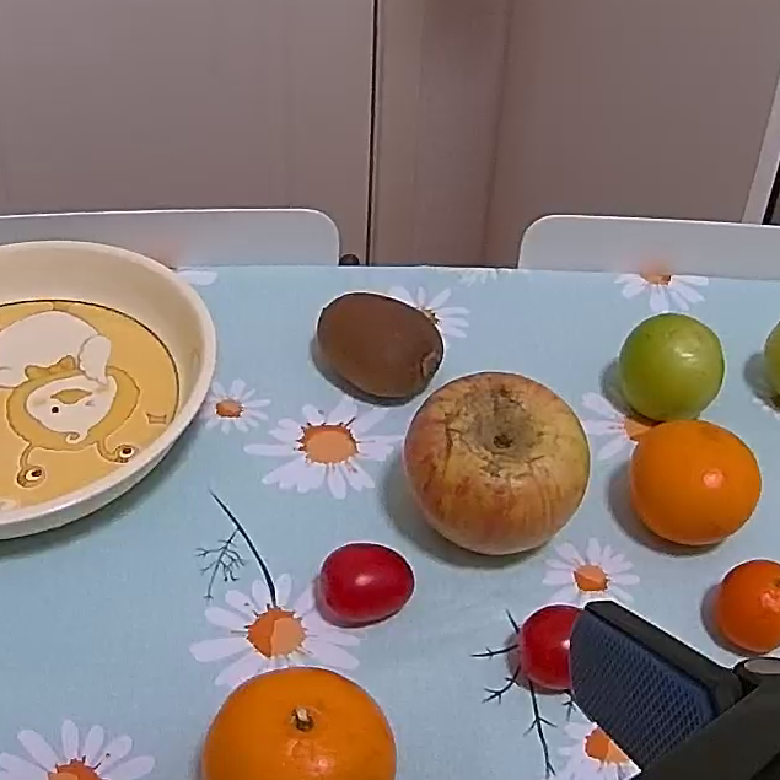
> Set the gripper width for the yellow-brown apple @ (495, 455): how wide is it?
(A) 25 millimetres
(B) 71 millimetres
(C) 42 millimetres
(B)
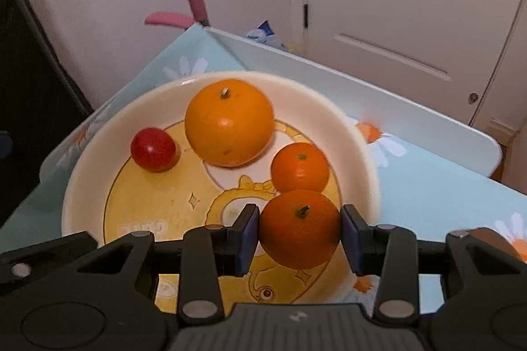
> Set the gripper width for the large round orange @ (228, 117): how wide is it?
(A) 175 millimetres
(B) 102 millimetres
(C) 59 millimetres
(C)
